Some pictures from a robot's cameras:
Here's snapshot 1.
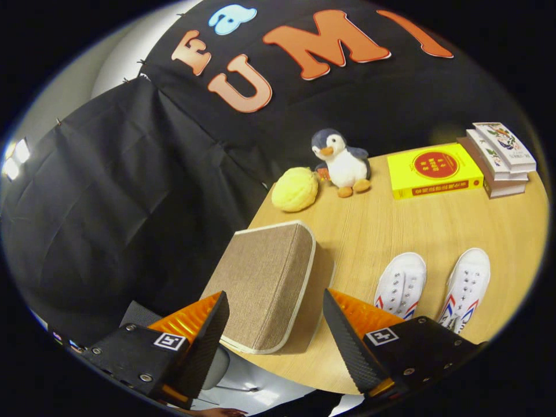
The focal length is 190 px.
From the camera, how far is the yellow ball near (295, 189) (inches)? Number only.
24.2
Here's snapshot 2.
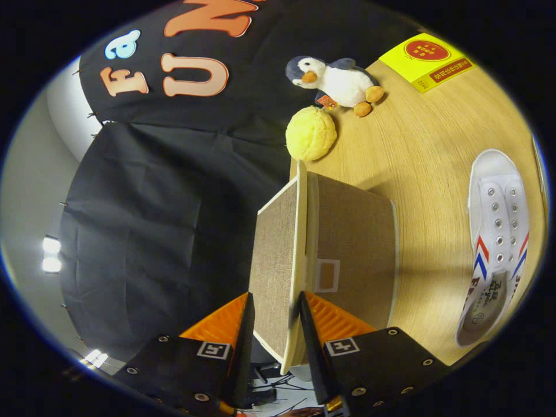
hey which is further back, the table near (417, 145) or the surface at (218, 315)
table near (417, 145)
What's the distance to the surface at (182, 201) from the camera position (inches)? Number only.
37.6
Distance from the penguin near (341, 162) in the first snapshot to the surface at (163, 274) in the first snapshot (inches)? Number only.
42.1
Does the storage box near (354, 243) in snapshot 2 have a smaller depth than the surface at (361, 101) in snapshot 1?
yep
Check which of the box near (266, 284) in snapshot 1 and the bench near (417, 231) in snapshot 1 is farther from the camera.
bench
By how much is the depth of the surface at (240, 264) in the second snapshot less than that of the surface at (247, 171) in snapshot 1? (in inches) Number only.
7.2
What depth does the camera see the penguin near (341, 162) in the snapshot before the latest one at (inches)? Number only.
20.9
